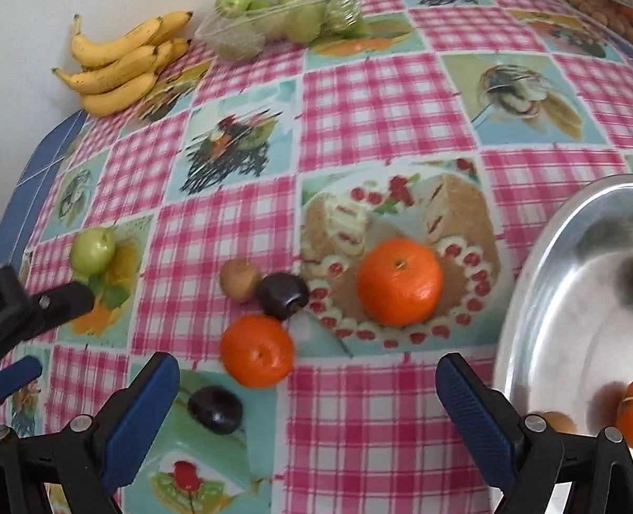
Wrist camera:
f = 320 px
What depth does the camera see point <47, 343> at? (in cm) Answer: It's about 22.6 centimetres away.
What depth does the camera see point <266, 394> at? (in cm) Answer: It's about 15.7 centimetres away.
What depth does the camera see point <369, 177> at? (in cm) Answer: It's about 19.4 centimetres away.
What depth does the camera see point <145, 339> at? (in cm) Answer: It's about 19.3 centimetres away.
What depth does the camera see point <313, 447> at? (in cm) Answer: It's about 13.8 centimetres away.
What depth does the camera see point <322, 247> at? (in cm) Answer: It's about 18.4 centimetres away.
